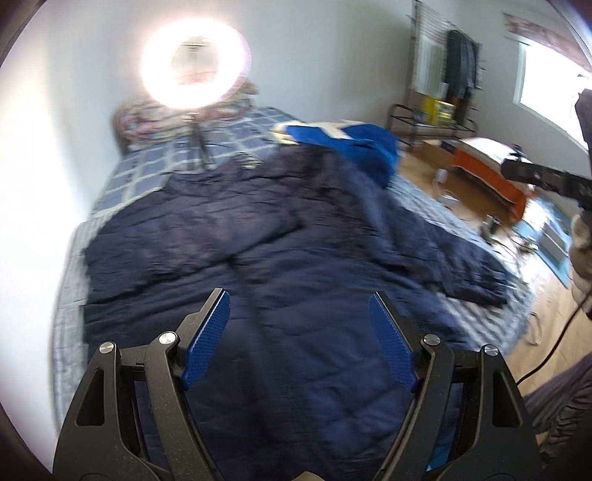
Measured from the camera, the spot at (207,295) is 30.9 cm away.
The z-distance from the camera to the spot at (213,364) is 21.3 cm.
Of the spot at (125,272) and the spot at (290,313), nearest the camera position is the spot at (290,313).
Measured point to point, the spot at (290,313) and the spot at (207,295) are 12.8 cm apart.
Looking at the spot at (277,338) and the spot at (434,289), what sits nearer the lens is the spot at (277,338).
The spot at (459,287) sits 33.5 cm from the camera.
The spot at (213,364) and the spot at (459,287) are 41.7 cm apart.
